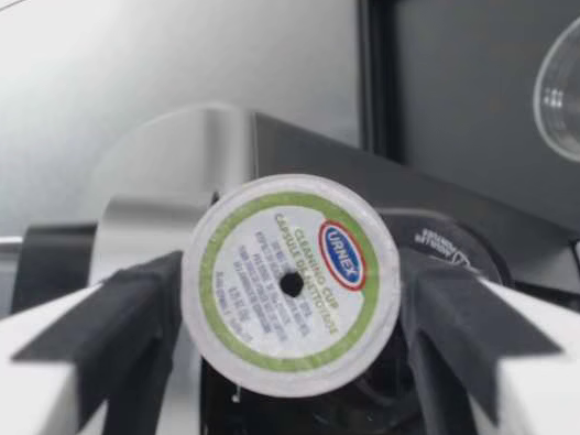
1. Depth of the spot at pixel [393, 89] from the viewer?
About 0.661 metres from the camera.
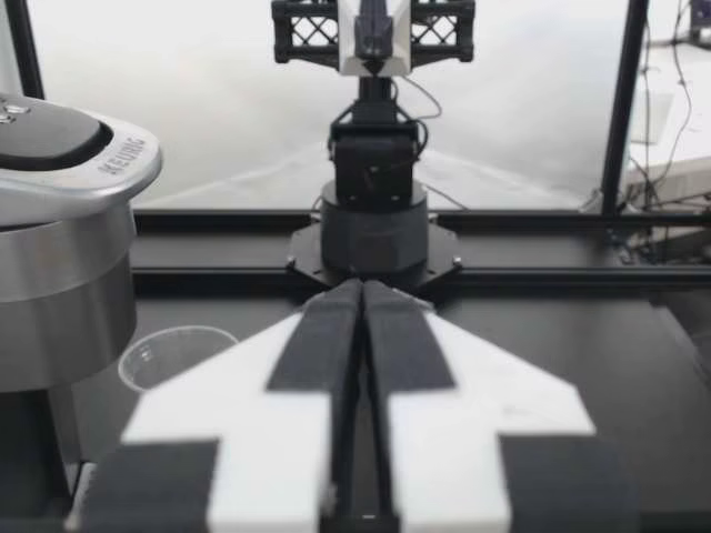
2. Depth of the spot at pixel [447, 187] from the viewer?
About 1.037 metres from the camera.
